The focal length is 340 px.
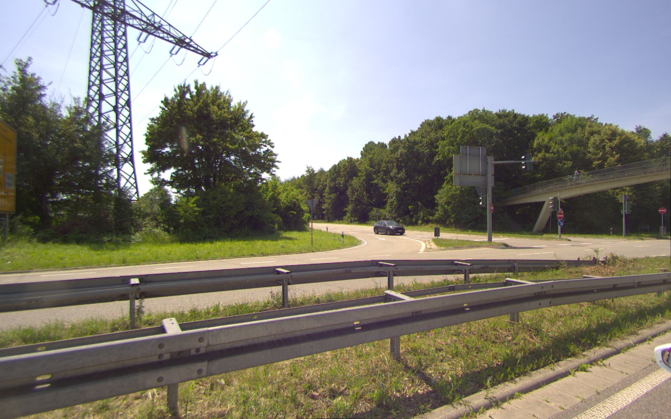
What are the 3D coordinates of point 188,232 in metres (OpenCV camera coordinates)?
(-9.03, 1.18, 20.75)

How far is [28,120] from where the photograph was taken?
17.1 m

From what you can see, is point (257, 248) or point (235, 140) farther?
point (235, 140)

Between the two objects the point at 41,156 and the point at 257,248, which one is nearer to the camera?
the point at 257,248

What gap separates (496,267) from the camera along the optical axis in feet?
26.9

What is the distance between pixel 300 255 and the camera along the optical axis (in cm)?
1525

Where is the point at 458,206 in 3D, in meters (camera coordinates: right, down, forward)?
(18.93, -0.83, 54.04)

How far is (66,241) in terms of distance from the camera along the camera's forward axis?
1678 cm

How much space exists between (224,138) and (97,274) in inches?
664

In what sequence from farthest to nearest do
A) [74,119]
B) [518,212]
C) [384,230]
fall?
1. [518,212]
2. [384,230]
3. [74,119]

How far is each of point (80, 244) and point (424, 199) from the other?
57.7 m

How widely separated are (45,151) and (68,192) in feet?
11.1

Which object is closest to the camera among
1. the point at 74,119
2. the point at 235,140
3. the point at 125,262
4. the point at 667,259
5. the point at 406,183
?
the point at 667,259

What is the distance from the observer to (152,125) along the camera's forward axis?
26823 mm

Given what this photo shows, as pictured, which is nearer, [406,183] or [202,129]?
[202,129]

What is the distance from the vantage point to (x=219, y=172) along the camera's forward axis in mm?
29587

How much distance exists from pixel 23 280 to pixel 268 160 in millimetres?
20138

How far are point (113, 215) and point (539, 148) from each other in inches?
2118

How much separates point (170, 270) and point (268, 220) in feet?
61.1

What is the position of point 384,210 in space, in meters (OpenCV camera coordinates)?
(10.32, -0.37, 77.10)

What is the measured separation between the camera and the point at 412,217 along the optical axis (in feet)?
213

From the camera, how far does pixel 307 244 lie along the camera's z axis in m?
20.2

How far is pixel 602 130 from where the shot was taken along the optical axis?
2039 inches
